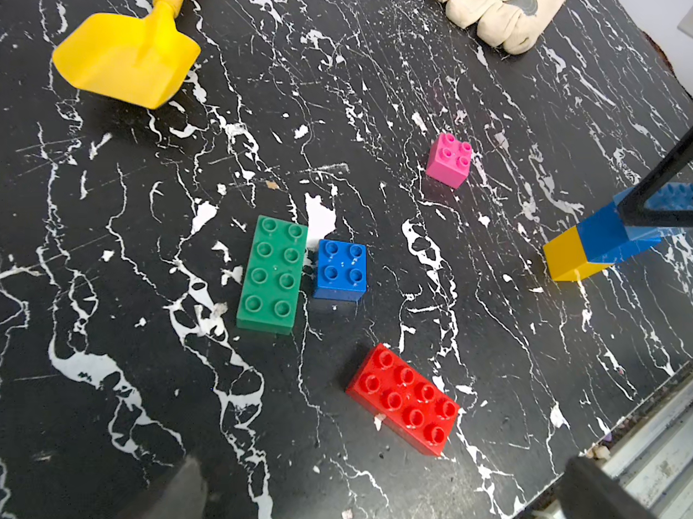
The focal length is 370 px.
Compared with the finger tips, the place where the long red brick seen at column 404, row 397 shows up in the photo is higher.
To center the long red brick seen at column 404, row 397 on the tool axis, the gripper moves 1.1 centimetres to the right and 7.5 centimetres down.
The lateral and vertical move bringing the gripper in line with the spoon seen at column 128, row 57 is 17.3 centimetres to the left and 9.5 centimetres up.
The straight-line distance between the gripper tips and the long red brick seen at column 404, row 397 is 12.6 centimetres.
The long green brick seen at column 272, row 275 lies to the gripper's left.
